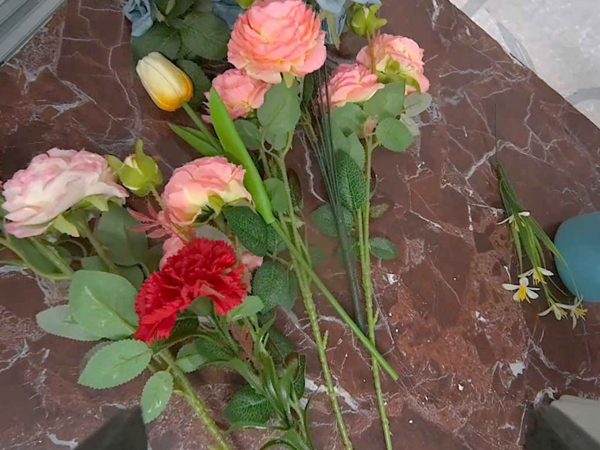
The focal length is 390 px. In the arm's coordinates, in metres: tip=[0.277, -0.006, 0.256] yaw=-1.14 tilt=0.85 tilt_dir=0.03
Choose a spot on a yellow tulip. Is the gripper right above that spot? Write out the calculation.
Yellow tulip: at (166, 84)
Going straight down, the gripper lands at: (213, 364)
Gap right in the image ≈ -0.058 m
Gap up in the image ≈ 0.199 m
Image right, in the arm's axes = (cos(yaw), sin(yaw)) = (cos(-1.14), sin(-1.14)) = (0.418, -0.909)
Image up, in the arm's axes = (-sin(yaw), cos(yaw)) = (0.909, 0.418)
Move = gap right · image right + gap up · image up = -0.058 · (0.418, -0.909) + 0.199 · (0.909, 0.418) = (0.157, 0.136) m
Target = tip + move = (0.277, -0.006) + (0.157, 0.136) = (0.434, 0.130) m
Distance to move = √(0.157² + 0.136²) = 0.208 m
Lined up (within 0.02 m)? 0.208 ≥ 0.02, so no
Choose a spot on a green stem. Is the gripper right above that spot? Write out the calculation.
Green stem: at (186, 387)
Going straight down, the gripper lands at: (213, 364)
Gap right in the image ≈ -0.021 m
Gap up in the image ≈ -0.012 m
Image right, in the arm's axes = (cos(yaw), sin(yaw)) = (cos(-1.14), sin(-1.14)) = (0.418, -0.909)
Image up, in the arm's axes = (-sin(yaw), cos(yaw)) = (0.909, 0.418)
Move = gap right · image right + gap up · image up = -0.021 · (0.418, -0.909) + (-0.012) · (0.909, 0.418) = (-0.020, 0.014) m
Target = tip + move = (0.277, -0.006) + (-0.020, 0.014) = (0.257, 0.008) m
Distance to move = √((-0.020)² + 0.014²) = 0.024 m
Lined up (within 0.02 m)? 0.024 ≥ 0.02, so no
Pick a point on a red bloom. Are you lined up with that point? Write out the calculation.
Red bloom: at (201, 272)
Going straight down, the gripper lands at: (213, 364)
Gap right in the image ≈ -0.023 m
Gap up in the image ≈ 0.055 m
Image right, in the arm's axes = (cos(yaw), sin(yaw)) = (cos(-1.14), sin(-1.14)) = (0.418, -0.909)
Image up, in the arm's axes = (-sin(yaw), cos(yaw)) = (0.909, 0.418)
Move = gap right · image right + gap up · image up = -0.023 · (0.418, -0.909) + 0.055 · (0.909, 0.418) = (0.040, 0.044) m
Target = tip + move = (0.277, -0.006) + (0.040, 0.044) = (0.317, 0.038) m
Distance to move = √(0.040² + 0.044²) = 0.059 m
Lined up (within 0.02 m)? 0.059 ≥ 0.02, so no
